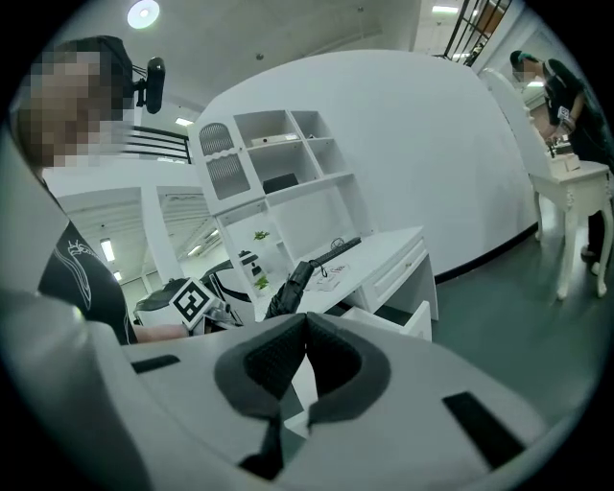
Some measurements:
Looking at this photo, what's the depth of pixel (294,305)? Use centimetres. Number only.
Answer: 25.1
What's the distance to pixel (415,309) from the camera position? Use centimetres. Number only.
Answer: 94.5
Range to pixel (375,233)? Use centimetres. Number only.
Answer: 105.9
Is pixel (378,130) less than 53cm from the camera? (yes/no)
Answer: no
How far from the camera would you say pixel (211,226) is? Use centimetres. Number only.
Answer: 393.7
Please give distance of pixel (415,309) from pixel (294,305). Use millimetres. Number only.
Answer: 1210
